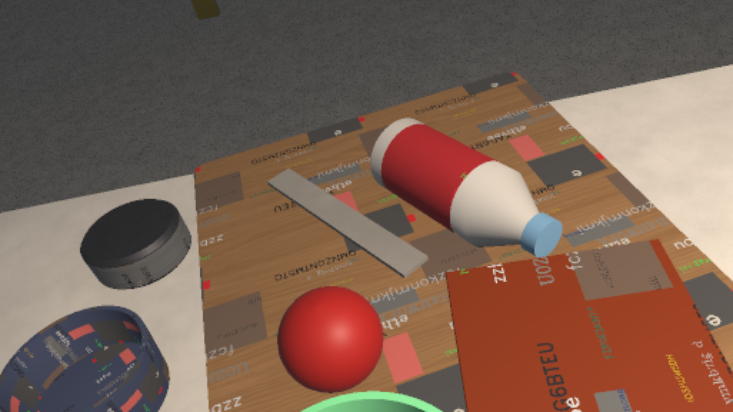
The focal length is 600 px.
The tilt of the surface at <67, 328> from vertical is 5°.
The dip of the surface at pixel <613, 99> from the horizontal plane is 0°.
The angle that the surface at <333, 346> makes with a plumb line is 41°.
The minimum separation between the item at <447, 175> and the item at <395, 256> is 27 mm.
